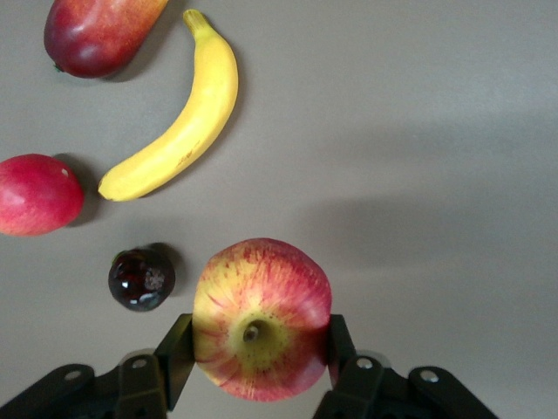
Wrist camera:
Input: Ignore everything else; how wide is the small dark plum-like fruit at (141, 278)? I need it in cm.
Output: Around 6 centimetres, I'd say.
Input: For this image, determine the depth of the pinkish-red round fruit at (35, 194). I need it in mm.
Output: Its depth is about 288 millimetres.
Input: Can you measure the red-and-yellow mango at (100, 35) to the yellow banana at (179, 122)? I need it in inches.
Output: Somewhere around 3 inches.
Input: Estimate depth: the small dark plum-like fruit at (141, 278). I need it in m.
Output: About 0.31 metres from the camera.
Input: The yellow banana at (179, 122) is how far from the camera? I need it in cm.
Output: Around 29 centimetres.
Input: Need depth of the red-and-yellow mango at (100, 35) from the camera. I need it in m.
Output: Roughly 0.27 metres from the viewpoint.
